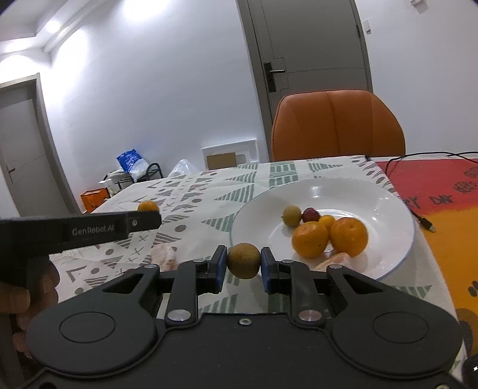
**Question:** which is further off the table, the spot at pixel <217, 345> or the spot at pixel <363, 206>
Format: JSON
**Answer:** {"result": "spot at pixel <217, 345>"}

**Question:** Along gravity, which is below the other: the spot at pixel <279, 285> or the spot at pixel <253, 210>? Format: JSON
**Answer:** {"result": "spot at pixel <253, 210>"}

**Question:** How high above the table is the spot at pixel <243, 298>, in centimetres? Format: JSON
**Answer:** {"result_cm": 0.0}

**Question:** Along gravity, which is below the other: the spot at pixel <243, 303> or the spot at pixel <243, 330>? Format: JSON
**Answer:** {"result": "spot at pixel <243, 303>"}

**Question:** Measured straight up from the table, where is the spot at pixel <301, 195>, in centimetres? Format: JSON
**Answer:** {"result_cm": 2.3}

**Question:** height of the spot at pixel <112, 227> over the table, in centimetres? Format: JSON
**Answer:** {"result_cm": 11.8}

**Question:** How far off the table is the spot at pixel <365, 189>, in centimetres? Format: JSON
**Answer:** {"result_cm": 3.1}

